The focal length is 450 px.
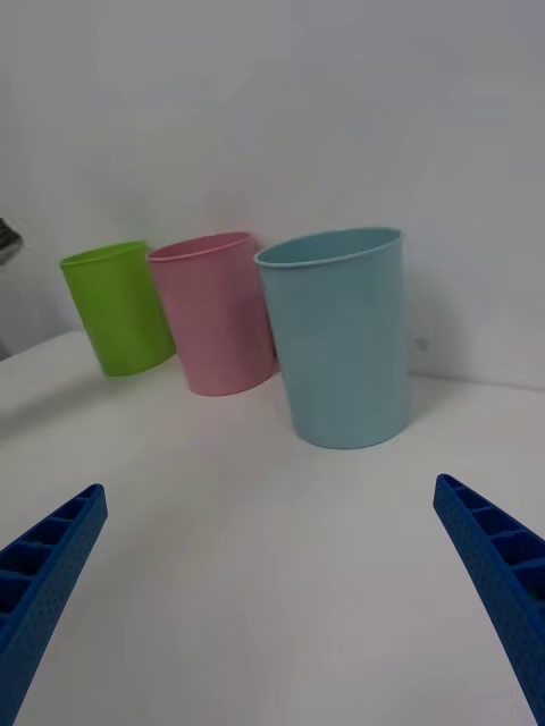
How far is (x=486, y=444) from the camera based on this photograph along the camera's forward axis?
0.468 meters

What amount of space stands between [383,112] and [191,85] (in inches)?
11.00

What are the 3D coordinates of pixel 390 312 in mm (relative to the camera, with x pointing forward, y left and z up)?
(431, -118, 52)

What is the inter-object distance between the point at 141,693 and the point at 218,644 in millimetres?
62

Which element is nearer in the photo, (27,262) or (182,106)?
(182,106)

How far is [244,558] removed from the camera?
1.315 ft

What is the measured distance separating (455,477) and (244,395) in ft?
1.061

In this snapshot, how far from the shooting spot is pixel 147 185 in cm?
74.9

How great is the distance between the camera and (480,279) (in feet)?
1.650

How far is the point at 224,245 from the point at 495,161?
36.4 centimetres

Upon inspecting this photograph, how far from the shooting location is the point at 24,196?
1.003 m

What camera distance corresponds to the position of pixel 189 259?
55.6 centimetres

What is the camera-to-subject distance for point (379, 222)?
1.773 feet

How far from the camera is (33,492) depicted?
543mm

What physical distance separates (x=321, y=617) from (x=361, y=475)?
158 mm

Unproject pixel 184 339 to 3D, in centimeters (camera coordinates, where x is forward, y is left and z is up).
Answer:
(63.4, 11.8, 3.8)

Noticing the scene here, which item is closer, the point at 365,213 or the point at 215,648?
the point at 215,648

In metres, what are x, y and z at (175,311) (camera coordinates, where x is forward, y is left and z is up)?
(0.611, 0.126, 0.075)

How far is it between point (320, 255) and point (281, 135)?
0.546ft

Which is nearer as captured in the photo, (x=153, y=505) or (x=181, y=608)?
(x=181, y=608)

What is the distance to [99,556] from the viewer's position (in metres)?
0.436

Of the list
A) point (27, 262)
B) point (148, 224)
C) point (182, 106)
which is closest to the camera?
point (182, 106)

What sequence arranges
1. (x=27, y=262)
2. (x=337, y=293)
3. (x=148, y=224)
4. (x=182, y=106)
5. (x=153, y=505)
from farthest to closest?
(x=27, y=262) > (x=148, y=224) > (x=182, y=106) > (x=153, y=505) > (x=337, y=293)
